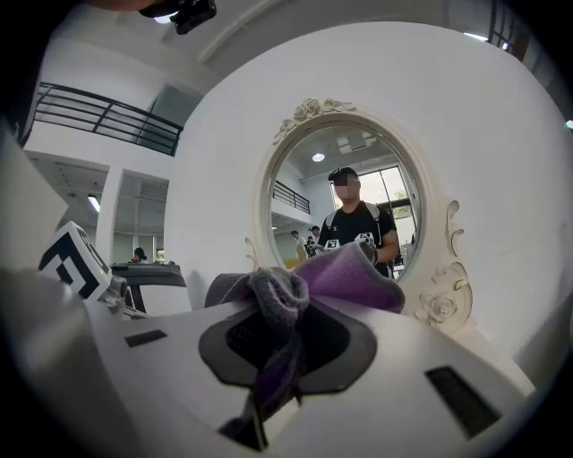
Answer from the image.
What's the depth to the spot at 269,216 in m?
about 0.469 m
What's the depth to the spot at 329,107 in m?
about 0.341 m
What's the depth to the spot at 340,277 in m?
about 0.098 m
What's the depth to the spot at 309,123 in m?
about 0.401 m
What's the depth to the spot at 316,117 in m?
about 0.376 m
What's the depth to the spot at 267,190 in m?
about 0.482 m
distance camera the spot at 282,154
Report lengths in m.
about 0.471 m
